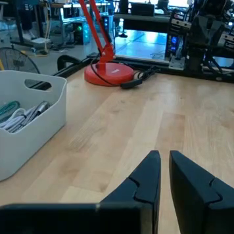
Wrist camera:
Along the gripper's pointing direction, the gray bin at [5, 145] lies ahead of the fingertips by 12.9 cm.
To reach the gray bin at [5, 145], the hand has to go left.
